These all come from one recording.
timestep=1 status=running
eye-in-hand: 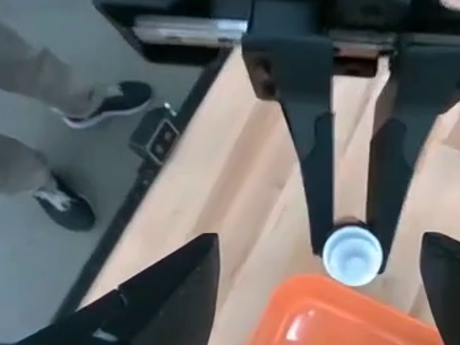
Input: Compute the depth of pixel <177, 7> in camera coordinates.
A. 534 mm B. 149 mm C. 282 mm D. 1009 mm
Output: B
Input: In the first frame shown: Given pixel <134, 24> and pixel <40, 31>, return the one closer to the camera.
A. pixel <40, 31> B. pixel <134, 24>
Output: B
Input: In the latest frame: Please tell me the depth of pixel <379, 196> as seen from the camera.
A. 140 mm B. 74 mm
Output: A
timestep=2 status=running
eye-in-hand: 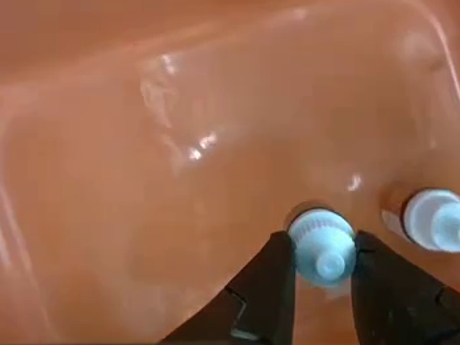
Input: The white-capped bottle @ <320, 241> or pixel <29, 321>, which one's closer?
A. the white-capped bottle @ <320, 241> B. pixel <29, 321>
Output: A
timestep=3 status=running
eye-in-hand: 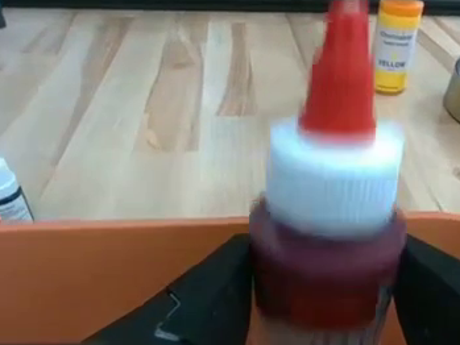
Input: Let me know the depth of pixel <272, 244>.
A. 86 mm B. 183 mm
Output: A
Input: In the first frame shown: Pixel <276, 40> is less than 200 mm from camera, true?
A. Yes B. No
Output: A
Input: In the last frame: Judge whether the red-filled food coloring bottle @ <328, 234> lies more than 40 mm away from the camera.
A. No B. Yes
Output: B
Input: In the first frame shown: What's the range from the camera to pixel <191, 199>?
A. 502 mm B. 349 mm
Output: A
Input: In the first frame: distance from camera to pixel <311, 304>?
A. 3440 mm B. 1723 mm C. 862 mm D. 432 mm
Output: D
